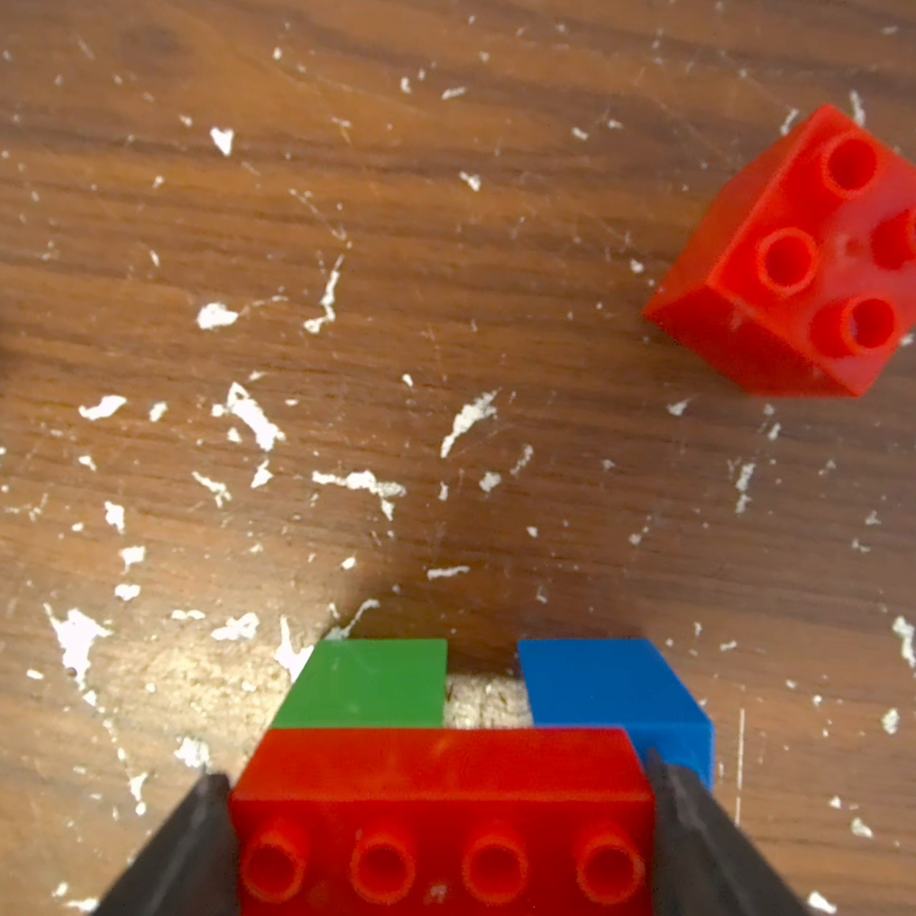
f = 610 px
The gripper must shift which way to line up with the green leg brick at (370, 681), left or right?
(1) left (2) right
1
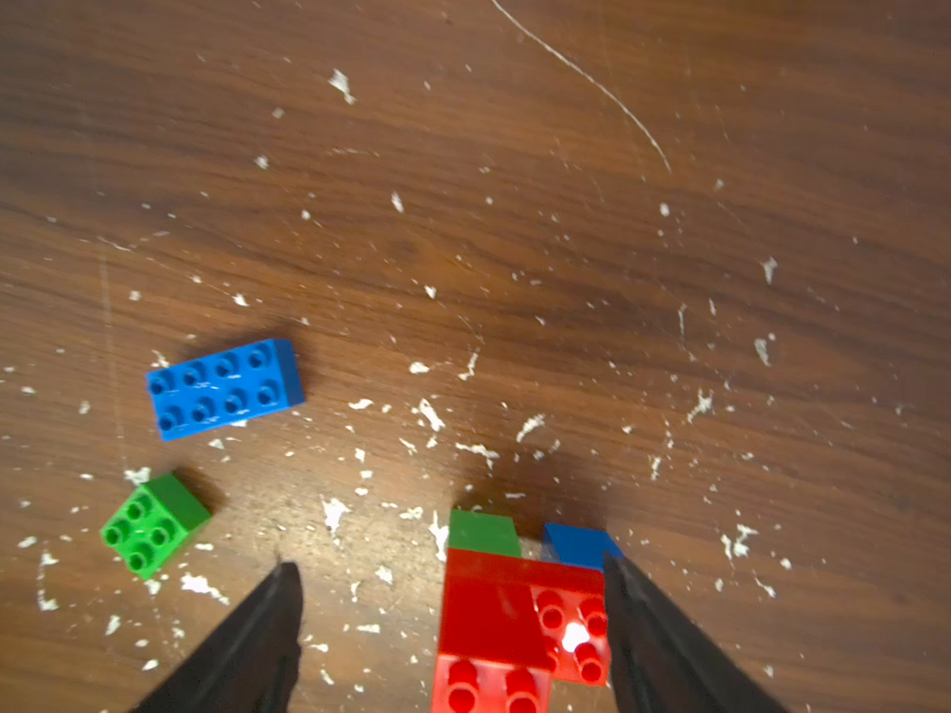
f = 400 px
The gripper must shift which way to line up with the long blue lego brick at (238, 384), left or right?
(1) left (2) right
1
